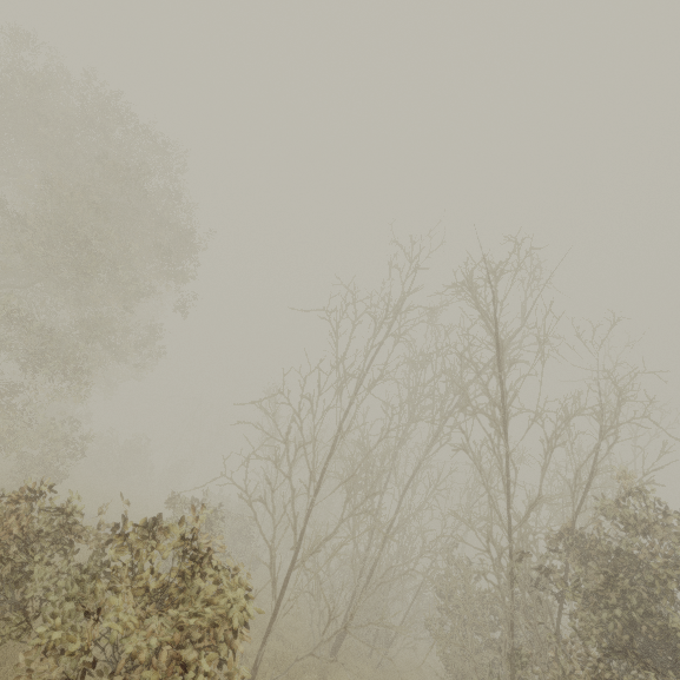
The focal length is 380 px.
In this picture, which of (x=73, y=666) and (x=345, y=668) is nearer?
(x=73, y=666)

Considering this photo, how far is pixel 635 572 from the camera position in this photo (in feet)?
21.0

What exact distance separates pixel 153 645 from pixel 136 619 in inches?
16.7

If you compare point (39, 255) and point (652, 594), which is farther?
point (39, 255)

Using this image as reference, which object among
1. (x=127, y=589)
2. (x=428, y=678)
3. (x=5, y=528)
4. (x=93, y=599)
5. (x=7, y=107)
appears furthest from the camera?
(x=428, y=678)

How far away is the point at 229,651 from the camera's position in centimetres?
533

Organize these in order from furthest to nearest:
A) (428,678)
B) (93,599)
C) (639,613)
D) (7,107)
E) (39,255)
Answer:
(428,678) → (7,107) → (39,255) → (639,613) → (93,599)

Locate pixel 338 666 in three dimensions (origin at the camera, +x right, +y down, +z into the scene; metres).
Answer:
(-0.04, 9.34, 10.97)

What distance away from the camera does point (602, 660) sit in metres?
5.73

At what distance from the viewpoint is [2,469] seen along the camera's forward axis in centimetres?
1615

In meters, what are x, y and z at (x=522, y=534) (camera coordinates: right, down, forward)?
(3.71, 3.95, 7.75)

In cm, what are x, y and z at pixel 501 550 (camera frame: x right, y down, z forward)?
(296, 386, 699)

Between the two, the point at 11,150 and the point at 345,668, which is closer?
the point at 345,668

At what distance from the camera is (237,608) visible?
4.37 metres

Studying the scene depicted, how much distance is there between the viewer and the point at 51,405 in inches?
1026

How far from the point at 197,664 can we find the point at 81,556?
7.67 meters

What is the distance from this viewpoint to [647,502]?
720cm

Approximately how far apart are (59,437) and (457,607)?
48.5 feet

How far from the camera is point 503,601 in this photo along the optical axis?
6.93 meters

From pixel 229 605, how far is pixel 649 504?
769 centimetres

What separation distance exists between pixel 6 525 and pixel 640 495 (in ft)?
32.3

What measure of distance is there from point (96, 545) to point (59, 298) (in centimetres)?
1097

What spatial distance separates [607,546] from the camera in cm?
708
